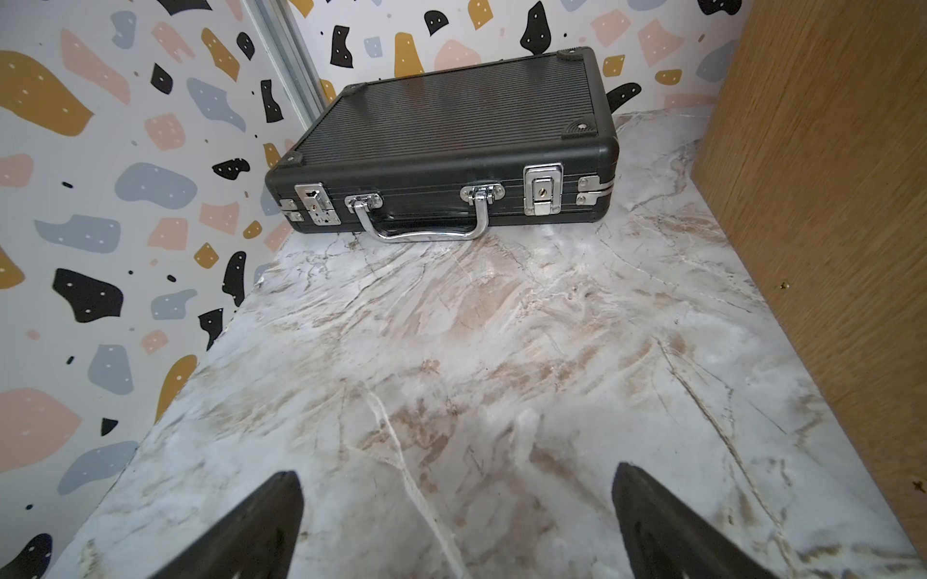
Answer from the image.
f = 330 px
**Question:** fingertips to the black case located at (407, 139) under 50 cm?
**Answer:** Yes.

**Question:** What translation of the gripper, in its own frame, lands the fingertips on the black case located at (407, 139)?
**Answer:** 4.5 cm left, then 7.7 cm up, then 25.4 cm forward.

